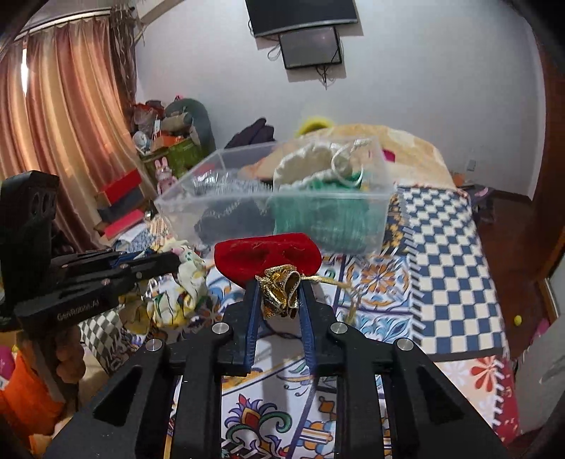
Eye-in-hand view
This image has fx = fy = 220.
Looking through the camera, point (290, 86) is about 1.310m away.
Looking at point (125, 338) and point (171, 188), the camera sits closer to point (125, 338).
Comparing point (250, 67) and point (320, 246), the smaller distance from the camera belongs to point (320, 246).
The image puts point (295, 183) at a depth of 0.232m.
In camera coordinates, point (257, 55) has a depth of 1.204m.
